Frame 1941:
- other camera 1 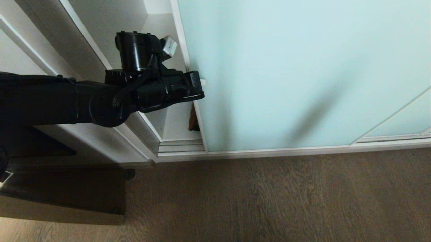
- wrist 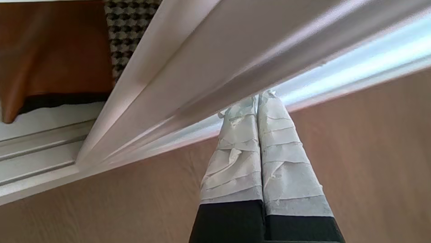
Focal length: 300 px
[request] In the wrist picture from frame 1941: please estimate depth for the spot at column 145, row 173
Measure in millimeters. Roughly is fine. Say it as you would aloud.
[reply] seven hundred eleven millimetres
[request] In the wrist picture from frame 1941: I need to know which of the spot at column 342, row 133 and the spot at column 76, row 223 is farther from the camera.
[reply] the spot at column 342, row 133
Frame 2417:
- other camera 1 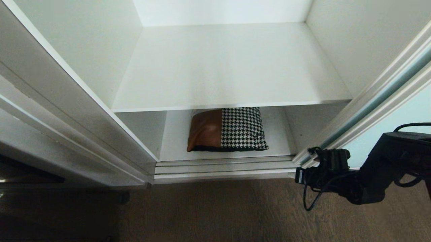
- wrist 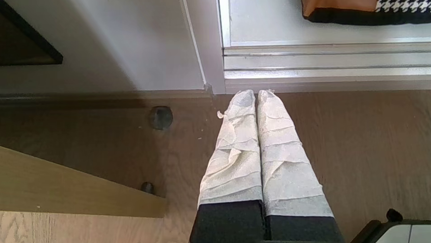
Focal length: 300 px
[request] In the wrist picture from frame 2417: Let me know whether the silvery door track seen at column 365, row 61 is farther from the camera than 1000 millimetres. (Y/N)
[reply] N
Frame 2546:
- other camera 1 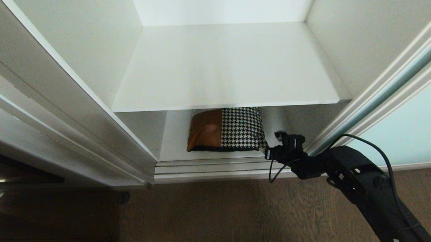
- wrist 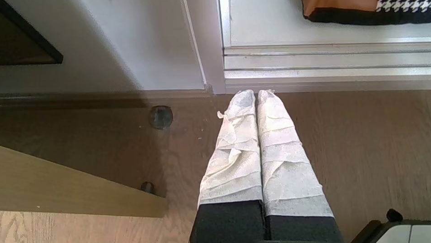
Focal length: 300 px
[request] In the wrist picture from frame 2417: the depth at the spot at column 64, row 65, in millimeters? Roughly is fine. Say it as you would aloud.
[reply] six hundred eight millimetres
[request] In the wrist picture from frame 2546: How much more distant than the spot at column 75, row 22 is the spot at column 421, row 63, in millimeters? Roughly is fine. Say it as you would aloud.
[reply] two hundred twenty-nine millimetres
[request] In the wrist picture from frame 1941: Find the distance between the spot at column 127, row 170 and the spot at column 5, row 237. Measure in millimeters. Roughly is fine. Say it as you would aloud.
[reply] two hundred forty-nine millimetres
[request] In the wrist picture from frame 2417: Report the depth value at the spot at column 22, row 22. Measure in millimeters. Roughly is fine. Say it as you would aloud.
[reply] four hundred seventy millimetres
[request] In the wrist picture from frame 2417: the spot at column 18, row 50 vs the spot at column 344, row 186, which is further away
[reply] the spot at column 344, row 186
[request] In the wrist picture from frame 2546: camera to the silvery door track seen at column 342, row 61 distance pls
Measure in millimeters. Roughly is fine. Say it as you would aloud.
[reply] seven hundred twenty-seven millimetres
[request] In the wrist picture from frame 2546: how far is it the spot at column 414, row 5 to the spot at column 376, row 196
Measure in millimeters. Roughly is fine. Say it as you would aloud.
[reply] four hundred forty-six millimetres
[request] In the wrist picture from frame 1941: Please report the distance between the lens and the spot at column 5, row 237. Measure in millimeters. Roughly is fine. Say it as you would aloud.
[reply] five hundred sixty-nine millimetres
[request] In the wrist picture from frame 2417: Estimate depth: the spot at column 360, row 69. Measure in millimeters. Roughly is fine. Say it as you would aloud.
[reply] seven hundred nineteen millimetres
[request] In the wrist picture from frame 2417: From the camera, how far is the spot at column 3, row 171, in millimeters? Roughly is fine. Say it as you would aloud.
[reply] two hundred twenty millimetres
